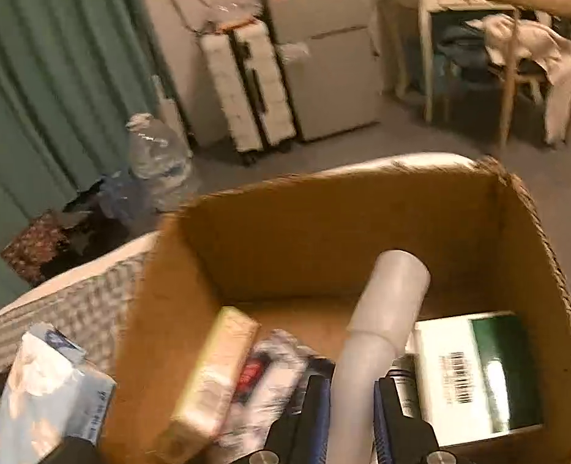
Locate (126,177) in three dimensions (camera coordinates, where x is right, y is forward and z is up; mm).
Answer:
(-736, 1625, 268)

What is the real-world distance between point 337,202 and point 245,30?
4.467 feet

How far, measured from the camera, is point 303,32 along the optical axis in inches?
55.73

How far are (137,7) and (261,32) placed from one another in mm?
733

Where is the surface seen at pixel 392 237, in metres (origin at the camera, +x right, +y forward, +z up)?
(0.086, 0.297, -0.004)

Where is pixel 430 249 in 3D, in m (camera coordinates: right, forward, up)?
(0.120, 0.299, -0.013)

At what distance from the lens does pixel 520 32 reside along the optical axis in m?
1.029

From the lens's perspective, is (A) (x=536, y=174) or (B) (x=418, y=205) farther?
(A) (x=536, y=174)

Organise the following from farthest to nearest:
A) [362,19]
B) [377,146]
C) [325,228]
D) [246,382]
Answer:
1. [377,146]
2. [362,19]
3. [325,228]
4. [246,382]

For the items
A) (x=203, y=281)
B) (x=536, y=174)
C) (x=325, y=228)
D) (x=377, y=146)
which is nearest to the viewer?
(x=325, y=228)

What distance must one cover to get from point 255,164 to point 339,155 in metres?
0.396

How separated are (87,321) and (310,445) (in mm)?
463

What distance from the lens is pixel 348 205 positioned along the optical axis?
11.07 inches

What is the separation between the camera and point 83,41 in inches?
63.08

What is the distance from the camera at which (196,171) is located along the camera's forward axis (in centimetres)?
187.3

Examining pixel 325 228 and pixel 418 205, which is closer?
pixel 418 205

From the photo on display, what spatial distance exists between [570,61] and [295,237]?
1.430 meters

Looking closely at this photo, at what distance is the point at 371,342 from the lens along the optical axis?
0.124 metres

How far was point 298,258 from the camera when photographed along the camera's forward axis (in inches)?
13.00

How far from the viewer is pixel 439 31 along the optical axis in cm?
138.9

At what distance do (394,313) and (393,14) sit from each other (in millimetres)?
1940

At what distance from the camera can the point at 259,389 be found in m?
0.242

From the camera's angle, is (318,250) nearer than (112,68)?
Yes
